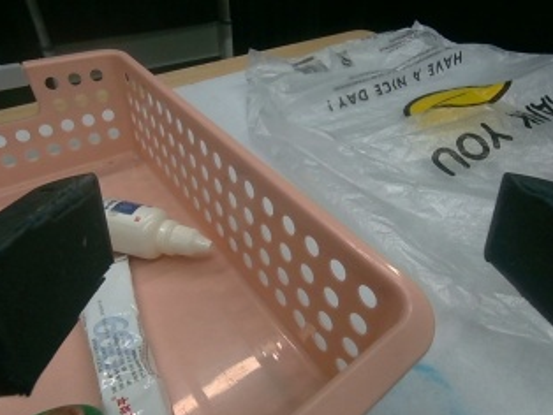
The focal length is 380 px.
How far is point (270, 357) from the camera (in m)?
0.185
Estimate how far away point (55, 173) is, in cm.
29.2
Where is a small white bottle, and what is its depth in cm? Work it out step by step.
Position in the image: (147, 234)
Edges: (149, 257), (160, 209)
Size in pixels = sqrt((160 - 149)**2 + (257 - 209)**2) = 49 px
Physical size ~ 2.8 cm
Depth = focal length * physical size / size in pixels = 380 * 2.8 / 49 = 21.7 cm
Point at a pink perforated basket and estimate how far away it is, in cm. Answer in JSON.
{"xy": [287, 320], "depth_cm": 19.0}
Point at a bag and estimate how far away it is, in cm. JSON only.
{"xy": [395, 118], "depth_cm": 38.0}
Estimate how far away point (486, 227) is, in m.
0.263
